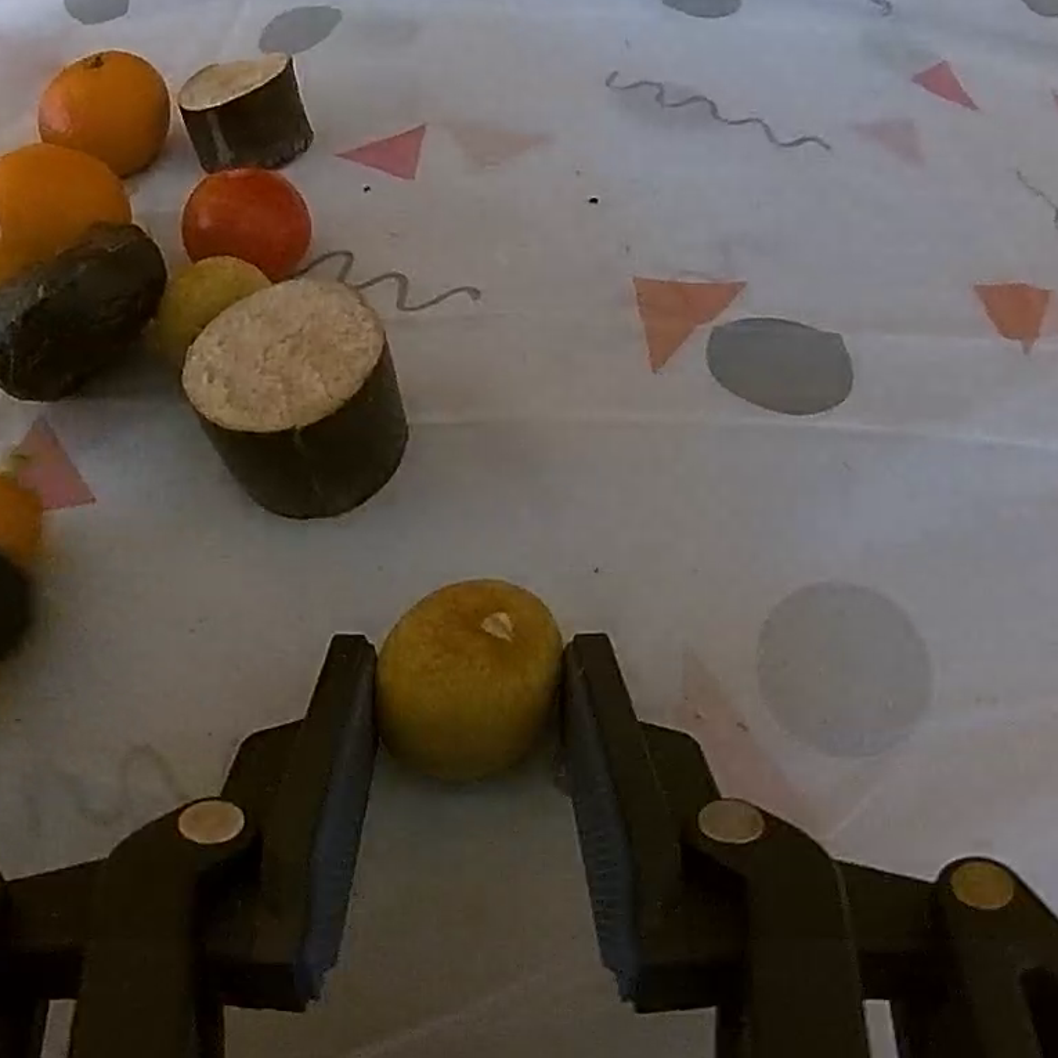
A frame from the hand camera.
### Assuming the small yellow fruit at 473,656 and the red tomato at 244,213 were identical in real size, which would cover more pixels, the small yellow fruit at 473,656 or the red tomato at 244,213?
The small yellow fruit.

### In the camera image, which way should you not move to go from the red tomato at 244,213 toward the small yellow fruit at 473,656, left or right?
Left.

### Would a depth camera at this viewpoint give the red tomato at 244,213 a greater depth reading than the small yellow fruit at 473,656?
Yes.

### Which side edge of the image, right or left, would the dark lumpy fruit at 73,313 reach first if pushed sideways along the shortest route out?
Left.

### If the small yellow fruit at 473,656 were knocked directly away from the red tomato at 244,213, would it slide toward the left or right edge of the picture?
Right.

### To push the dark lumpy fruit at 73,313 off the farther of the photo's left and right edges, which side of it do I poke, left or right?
Left.

